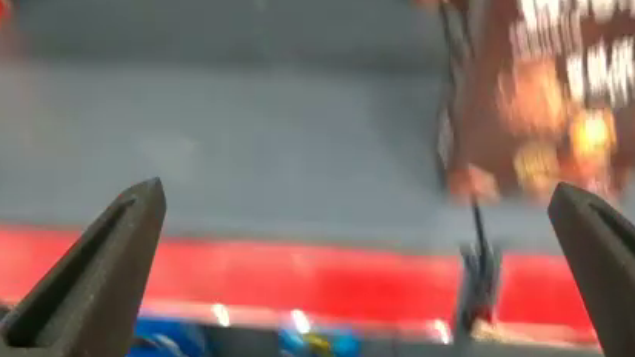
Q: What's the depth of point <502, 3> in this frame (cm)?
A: 18.6 cm
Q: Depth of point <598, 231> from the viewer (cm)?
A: 10.0 cm
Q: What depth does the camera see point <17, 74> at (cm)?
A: 34.9 cm
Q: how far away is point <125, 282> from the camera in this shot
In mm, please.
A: 96 mm
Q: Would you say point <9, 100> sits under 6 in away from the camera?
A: nope
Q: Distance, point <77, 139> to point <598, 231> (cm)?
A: 28.4 cm
